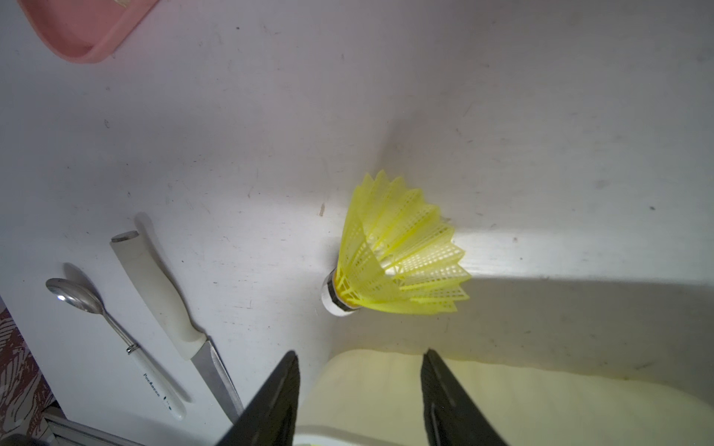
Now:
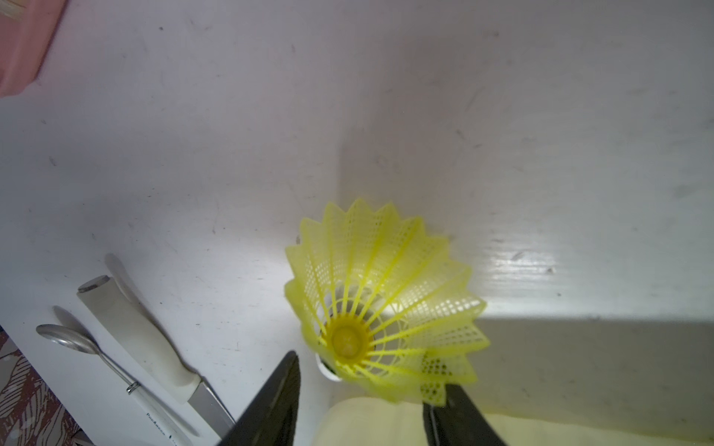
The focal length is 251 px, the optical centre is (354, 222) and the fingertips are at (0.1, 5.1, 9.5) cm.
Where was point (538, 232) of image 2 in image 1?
[507, 209]
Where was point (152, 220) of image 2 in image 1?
[192, 183]
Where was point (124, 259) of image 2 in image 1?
[154, 218]
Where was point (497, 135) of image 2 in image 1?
[484, 136]
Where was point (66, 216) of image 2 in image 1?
[106, 175]
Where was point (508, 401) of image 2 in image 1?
[479, 350]
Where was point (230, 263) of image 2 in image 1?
[258, 225]
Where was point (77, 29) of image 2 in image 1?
[163, 20]
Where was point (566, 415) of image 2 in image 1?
[523, 361]
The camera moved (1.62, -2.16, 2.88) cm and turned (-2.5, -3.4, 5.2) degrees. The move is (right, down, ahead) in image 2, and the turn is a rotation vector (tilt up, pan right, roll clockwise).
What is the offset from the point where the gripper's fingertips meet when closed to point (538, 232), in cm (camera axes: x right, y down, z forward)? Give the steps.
Same point in image 1: (507, 209)
Lens distortion: small
With the camera's turn undone = (507, 209) rotated by (2.5, 3.4, -5.2) degrees = (527, 182)
Disparity in y = 182 − 232 = -50 px
Pixels from centre = 182 − 222 = -40 px
Depth = (focal length × move down − pixels from centre × move ahead) ÷ disparity = (251 × (-2.16) − (-40) × 2.88) ÷ (-50) = (-542.16 − (-115.2)) ÷ (-50) = -426.96 ÷ (-50) = 8.5 cm
Right of the camera = (x − centre x) × depth ÷ focal length = (538 − 354) × 8.5 ÷ 251 = 6.2 cm
Down from the camera = (y − centre y) × depth ÷ focal length = (232 − 222) × 8.5 ÷ 251 = 0.3 cm
Offset = (right, down, depth) − fingertips = (6.2, 0.3, 8.5) − (0.1, 5.1, 9.5) = (6.1, -4.8, -1.0) cm
If I closed now, would that point be between the fingertips? no
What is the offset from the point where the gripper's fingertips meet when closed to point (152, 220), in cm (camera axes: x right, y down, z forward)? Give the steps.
Same point in image 1: (192, 183)
Lens distortion: small
With the camera's turn undone = (192, 183) rotated by (2.5, 3.4, -5.2) degrees = (208, 187)
Disparity in x = 208 − 152 = 56 px
Pixels from centre = 208 − 354 = -146 px
Depth = (focal length × move right − pixels from centre × move ahead) ÷ disparity = (251 × 1.62 − (-146) × 2.88) ÷ 56 = (406.62 − (-420.48)) ÷ 56 = 827.1 ÷ 56 = 14.8 cm
Right of the camera = (x − centre x) × depth ÷ focal length = (152 − 354) × 14.8 ÷ 251 = -11.9 cm
Down from the camera = (y − centre y) × depth ÷ focal length = (220 − 222) × 14.8 ÷ 251 = -0.1 cm
Offset = (right, down, depth) − fingertips = (-11.9, -0.1, 14.8) − (0.1, 5.1, 9.5) = (-12.0, -5.2, 5.3) cm
If I closed now, would that point be between the fingertips? no
